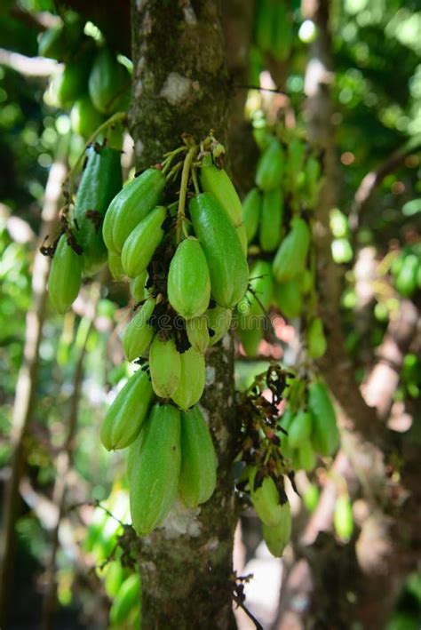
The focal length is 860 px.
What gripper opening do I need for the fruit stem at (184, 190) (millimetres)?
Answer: 4 millimetres.
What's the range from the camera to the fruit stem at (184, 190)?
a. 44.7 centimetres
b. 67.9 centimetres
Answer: a
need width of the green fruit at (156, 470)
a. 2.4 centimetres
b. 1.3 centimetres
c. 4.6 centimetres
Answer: a
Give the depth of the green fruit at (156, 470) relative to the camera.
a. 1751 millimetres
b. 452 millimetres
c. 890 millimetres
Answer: b
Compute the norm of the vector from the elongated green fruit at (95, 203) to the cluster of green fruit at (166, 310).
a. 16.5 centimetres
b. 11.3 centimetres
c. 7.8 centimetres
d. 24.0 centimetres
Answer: b
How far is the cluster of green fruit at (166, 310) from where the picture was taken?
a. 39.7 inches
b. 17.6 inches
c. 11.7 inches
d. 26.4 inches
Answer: b
